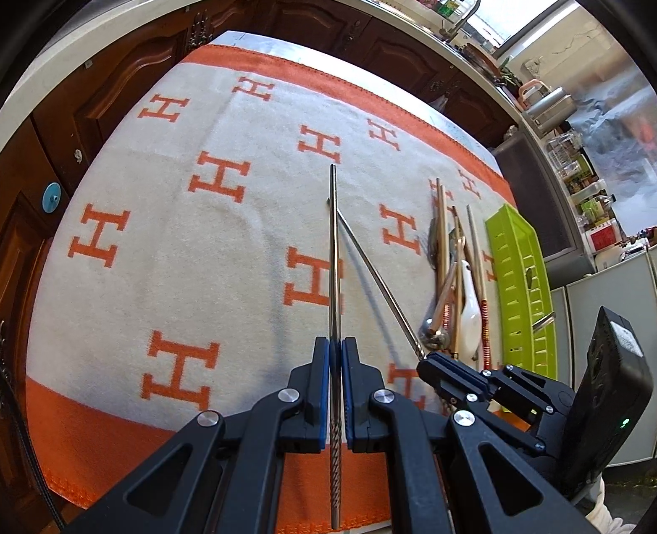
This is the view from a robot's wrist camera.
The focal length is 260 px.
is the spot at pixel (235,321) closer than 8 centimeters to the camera no
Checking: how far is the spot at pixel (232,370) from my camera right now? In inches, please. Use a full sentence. The range from the camera to the spot at pixel (232,370) is 5.8 inches.
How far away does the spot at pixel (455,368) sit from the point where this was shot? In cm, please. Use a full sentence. The camera is separated from the spot at pixel (455,368) by 16.1 centimeters.
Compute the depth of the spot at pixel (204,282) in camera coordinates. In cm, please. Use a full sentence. In camera coordinates, the spot at pixel (204,282) has a depth of 15.8 centimeters.
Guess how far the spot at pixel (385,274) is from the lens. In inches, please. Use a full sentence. The z-distance from the camera to the spot at pixel (385,274) is 8.8 inches.
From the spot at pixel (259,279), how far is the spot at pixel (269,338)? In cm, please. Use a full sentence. A straight line from the spot at pixel (259,279) to the spot at pixel (269,338) would be 4.1 centimeters long.
